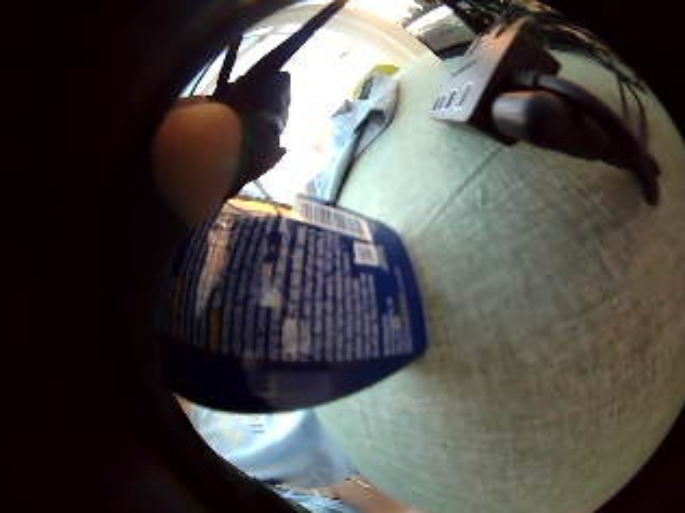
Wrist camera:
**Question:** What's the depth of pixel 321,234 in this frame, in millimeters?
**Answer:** 81 millimeters

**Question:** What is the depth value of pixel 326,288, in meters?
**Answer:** 0.068 meters

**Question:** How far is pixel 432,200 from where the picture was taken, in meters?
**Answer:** 0.094 meters

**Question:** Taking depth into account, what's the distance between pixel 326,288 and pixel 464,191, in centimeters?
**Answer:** 8.3 centimeters

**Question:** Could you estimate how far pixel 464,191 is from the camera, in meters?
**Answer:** 0.073 meters

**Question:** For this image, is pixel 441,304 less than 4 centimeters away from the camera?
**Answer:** no

